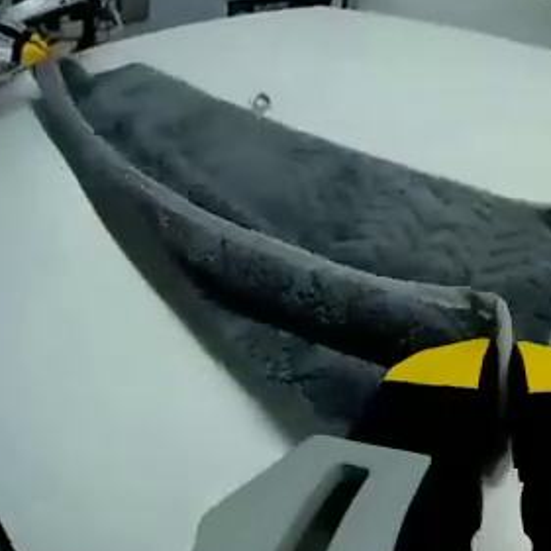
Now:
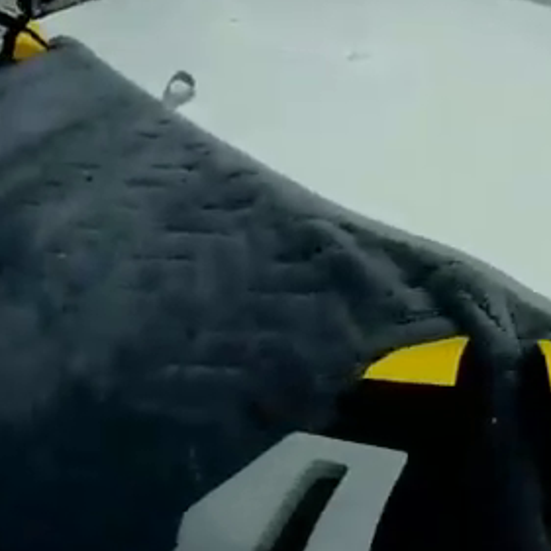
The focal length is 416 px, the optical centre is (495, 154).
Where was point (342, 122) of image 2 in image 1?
[388, 113]
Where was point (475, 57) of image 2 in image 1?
[459, 82]
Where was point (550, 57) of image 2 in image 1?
[509, 81]
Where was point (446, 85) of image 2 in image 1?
[442, 97]
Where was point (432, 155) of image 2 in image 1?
[436, 127]
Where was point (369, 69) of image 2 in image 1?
[396, 89]
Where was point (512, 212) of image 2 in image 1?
[474, 147]
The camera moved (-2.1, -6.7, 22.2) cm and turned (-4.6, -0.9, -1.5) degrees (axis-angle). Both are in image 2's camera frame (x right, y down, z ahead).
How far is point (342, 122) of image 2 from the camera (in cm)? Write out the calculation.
Same point in image 1: (388, 113)
Lens distortion: too large to triangulate
Estimated depth ≈ 23.5 cm
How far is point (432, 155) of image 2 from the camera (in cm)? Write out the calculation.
Same point in image 1: (436, 127)
Lens distortion: small
With the camera's turn undone = (436, 127) rotated by (4.6, 0.9, 1.5) degrees = (443, 92)
Parallax in y = 92 - 155 = -63 px
Pixels from centre = 92 - 154 = -62 px
Depth = (focal length * move down - pixels from centre * move ahead) / parallax = (416 * (-6.7) - (-62) * 22.2) / (-63) = (-2787.2 - (-1376.4)) / (-63) = -1410.8 / (-63) = 22.4 cm
